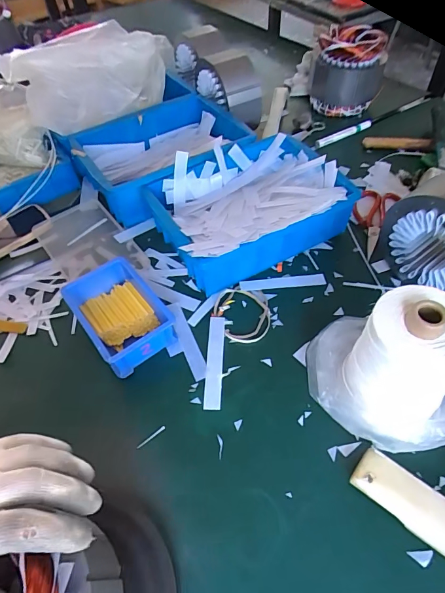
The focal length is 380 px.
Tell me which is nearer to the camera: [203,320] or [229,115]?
[203,320]

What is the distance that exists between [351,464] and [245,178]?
1.511ft

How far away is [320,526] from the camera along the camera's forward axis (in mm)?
373

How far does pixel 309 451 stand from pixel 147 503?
18.2 cm

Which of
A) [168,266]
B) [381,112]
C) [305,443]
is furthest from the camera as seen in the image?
[381,112]

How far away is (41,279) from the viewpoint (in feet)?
1.919

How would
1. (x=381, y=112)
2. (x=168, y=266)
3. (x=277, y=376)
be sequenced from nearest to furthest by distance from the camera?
(x=277, y=376)
(x=168, y=266)
(x=381, y=112)

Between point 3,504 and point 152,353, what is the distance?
27.1 cm

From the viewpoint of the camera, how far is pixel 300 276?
56.8cm

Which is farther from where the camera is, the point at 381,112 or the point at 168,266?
the point at 381,112

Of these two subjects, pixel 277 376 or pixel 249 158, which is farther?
pixel 249 158

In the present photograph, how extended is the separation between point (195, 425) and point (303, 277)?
0.878 feet

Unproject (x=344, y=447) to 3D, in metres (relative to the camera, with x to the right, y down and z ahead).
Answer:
(0.135, 0.167, 0.415)

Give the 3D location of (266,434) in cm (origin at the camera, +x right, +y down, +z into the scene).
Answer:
(5.1, 15.9, 43.1)

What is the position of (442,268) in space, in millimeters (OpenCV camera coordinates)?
(287, -37, 489)

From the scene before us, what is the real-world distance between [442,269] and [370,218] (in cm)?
17.1

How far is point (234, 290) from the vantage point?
1.794 ft

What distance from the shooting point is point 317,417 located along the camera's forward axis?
437 mm

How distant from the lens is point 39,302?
0.568 m

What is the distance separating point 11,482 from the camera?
0.240 meters

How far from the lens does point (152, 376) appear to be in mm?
483

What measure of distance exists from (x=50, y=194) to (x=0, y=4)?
79.1cm

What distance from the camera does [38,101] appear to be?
26.71 inches
